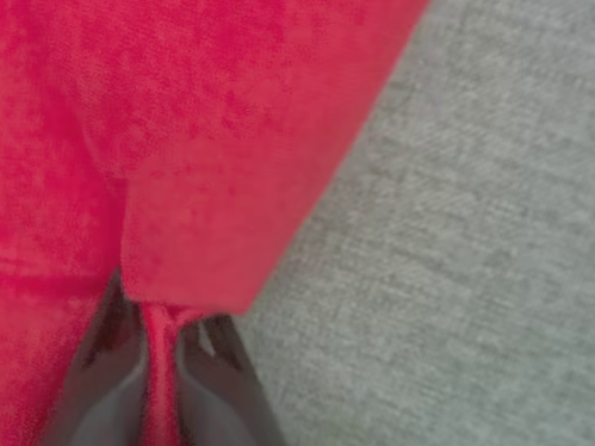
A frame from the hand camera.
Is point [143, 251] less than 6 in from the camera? yes
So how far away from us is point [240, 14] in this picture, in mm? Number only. 83
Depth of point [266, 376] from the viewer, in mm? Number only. 97
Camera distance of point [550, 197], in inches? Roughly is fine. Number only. 4
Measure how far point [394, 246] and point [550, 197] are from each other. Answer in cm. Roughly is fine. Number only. 2
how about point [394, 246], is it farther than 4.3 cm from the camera yes
